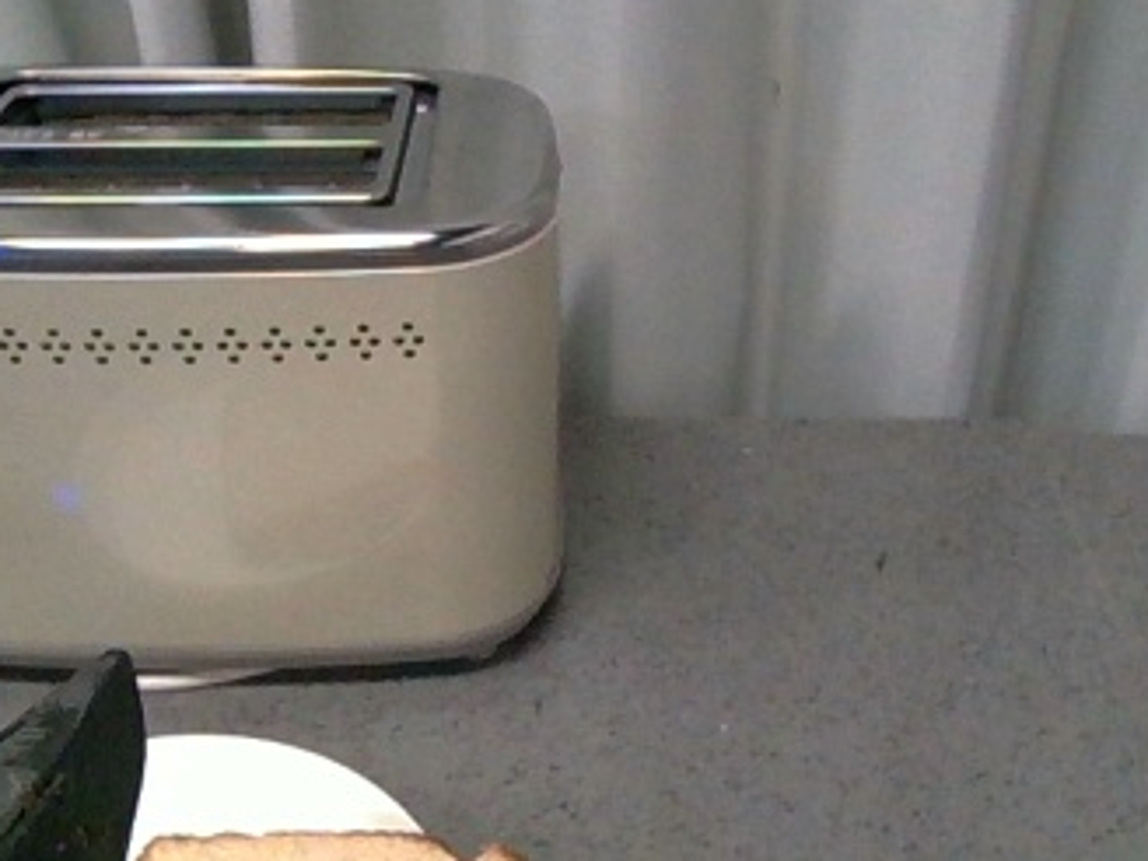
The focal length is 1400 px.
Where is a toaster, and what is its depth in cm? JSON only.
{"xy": [187, 351], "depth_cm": 42.6}
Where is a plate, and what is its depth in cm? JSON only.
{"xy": [208, 782], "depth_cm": 45.0}
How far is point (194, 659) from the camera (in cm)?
49.6
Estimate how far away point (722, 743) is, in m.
0.486
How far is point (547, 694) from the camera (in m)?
0.507
